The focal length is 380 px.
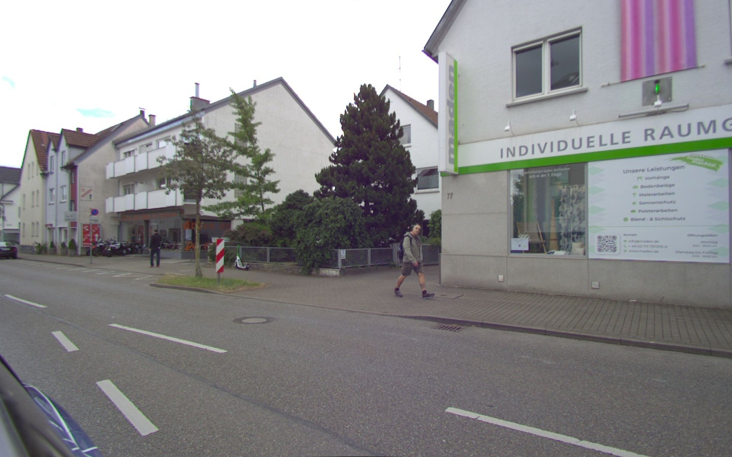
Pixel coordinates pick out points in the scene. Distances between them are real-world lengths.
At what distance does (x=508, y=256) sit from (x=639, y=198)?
300 cm

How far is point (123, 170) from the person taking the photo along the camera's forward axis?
29.1m

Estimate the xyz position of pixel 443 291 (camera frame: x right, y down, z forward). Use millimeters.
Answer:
(2171, 1615, 9882)

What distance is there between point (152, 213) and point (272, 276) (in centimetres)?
1889

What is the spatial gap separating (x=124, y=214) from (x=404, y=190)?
26.5m

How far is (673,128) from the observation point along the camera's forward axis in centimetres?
774

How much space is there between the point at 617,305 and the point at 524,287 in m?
2.11

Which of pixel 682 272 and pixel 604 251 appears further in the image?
pixel 604 251

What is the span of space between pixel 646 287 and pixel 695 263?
36.6 inches

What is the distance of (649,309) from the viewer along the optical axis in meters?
7.31

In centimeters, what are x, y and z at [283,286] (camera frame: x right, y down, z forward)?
(-233, 173, 1145)

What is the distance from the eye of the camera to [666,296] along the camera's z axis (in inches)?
306

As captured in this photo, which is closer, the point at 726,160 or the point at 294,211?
the point at 726,160

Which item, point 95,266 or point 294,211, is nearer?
point 294,211

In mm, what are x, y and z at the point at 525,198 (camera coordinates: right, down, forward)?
(4617, -765, 10611)

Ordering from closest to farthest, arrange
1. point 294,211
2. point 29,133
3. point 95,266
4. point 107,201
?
point 294,211 < point 95,266 < point 107,201 < point 29,133

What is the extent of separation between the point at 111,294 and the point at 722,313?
13.8 meters

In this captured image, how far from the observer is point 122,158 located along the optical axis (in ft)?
106

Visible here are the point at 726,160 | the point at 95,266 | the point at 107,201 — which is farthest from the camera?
the point at 107,201

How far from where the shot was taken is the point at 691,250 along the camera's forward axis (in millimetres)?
7566

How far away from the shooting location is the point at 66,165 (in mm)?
32927

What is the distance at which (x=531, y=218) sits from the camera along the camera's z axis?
1054 centimetres

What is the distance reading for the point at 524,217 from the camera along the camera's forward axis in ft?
35.0
